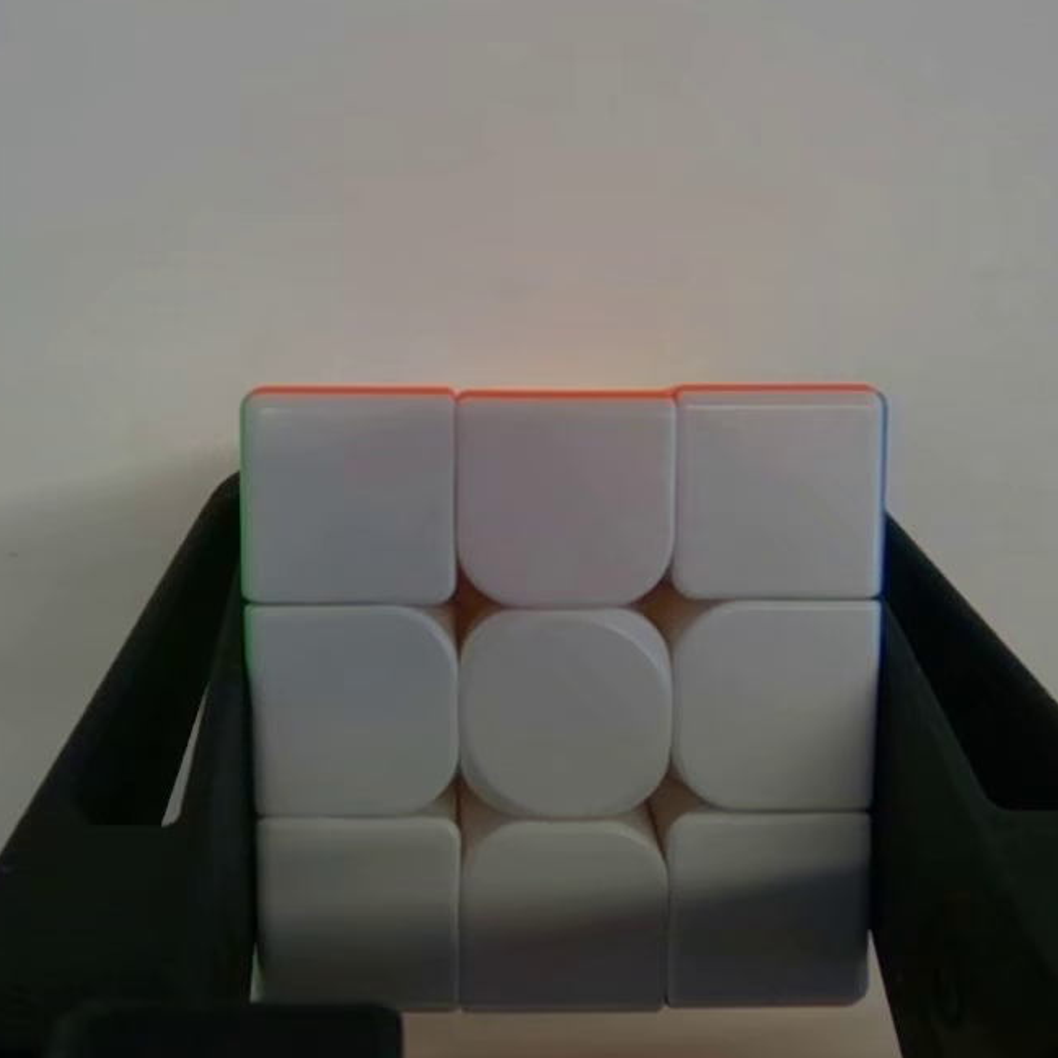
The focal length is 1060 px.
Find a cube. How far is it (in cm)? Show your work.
Pixel: (563, 696)
Edges: (460, 713), (670, 713)
Apparent size = 670 - 460 = 210 px
True size ≈ 2.0 cm
Distance from the camera = focal length · true size / apparent size = 1060 · 2.0 / 210 = 10.1 cm
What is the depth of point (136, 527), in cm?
15.5
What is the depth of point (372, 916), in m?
0.10
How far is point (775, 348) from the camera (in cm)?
15.9
